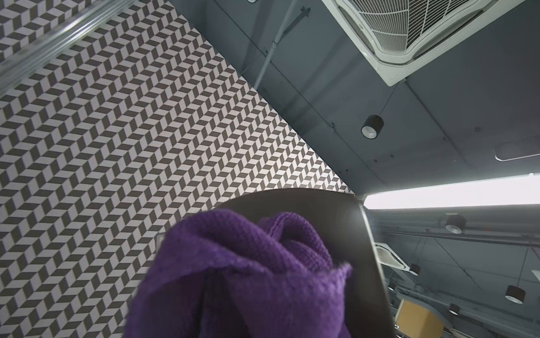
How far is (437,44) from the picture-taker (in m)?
1.006

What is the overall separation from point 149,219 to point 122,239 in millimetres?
80

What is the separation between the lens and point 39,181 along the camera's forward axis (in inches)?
22.09

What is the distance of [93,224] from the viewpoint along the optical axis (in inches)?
23.02

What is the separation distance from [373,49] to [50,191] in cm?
141.7

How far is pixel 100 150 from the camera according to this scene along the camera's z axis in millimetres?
614

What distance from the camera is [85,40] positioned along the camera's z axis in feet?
2.086

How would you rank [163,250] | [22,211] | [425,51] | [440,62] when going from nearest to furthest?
[163,250] < [22,211] < [425,51] < [440,62]

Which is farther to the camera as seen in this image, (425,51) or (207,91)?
(425,51)

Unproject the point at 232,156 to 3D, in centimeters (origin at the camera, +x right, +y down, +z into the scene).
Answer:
(-12.3, -3.8, 73.8)

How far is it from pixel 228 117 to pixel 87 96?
397 mm

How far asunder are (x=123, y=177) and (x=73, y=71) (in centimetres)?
30.7

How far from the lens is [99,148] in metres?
0.614

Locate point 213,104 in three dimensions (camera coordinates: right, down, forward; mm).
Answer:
(-189, -202, 737)

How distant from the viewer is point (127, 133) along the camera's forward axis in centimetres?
64.1

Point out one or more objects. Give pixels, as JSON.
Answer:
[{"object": "cloth", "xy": [249, 276]}]

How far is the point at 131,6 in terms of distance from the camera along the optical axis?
0.690m

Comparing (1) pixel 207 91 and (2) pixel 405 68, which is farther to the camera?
(2) pixel 405 68
